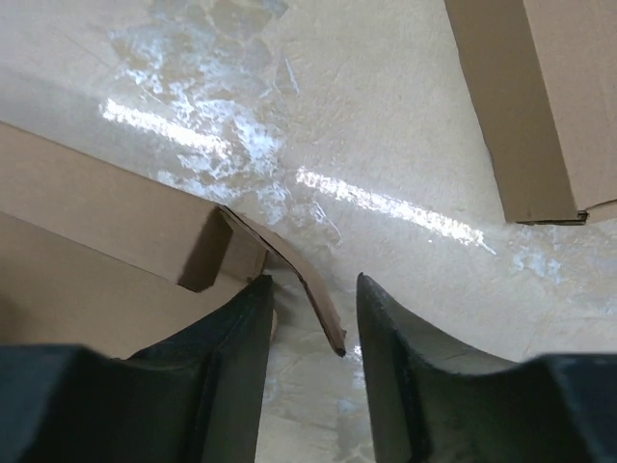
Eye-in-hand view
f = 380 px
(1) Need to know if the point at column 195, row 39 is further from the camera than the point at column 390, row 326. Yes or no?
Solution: yes
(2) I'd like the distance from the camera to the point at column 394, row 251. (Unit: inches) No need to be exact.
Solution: 8 in
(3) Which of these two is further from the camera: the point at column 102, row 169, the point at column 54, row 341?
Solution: the point at column 54, row 341
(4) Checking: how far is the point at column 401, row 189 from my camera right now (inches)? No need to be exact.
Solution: 8 in
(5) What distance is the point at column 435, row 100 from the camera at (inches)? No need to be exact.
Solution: 8 in
